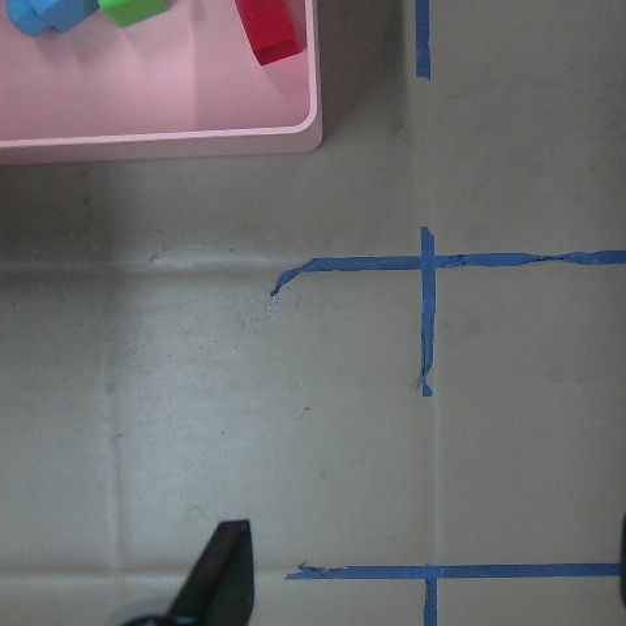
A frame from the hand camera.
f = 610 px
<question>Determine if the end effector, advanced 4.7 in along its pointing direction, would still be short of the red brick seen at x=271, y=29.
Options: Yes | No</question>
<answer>Yes</answer>
